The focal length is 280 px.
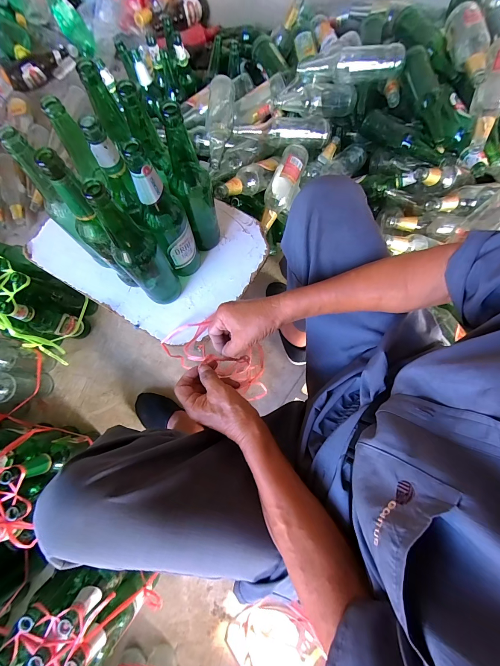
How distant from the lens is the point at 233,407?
0.367 metres

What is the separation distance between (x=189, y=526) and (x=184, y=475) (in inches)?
2.08

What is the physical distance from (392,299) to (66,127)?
48.8 cm

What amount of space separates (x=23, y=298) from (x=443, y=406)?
0.837 m

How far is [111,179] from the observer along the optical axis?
0.393 m

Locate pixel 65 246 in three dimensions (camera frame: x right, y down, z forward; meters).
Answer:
(-0.380, -0.179, 0.573)

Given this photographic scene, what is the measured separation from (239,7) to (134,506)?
1.489 meters

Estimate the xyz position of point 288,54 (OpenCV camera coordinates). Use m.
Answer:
(0.114, -0.820, 0.818)

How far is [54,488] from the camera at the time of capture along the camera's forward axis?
298mm

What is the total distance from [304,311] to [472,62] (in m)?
0.737

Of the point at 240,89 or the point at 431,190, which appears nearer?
the point at 431,190

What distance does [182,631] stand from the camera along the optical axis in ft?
2.164

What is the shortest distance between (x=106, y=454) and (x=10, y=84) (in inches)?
50.41

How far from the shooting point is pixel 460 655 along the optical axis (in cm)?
14.2

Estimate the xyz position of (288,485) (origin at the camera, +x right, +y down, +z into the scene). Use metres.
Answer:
(0.046, 0.186, 0.338)

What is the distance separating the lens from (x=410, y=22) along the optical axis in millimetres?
743

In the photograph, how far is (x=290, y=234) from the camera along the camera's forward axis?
462 mm

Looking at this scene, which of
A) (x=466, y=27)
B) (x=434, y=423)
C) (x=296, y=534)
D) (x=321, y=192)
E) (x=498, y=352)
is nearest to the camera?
(x=498, y=352)

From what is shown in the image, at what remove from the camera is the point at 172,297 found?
0.521 m

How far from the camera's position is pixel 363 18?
2.635 feet

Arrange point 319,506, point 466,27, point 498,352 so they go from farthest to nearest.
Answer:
point 466,27
point 319,506
point 498,352

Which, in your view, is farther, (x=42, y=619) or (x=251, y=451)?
(x=42, y=619)
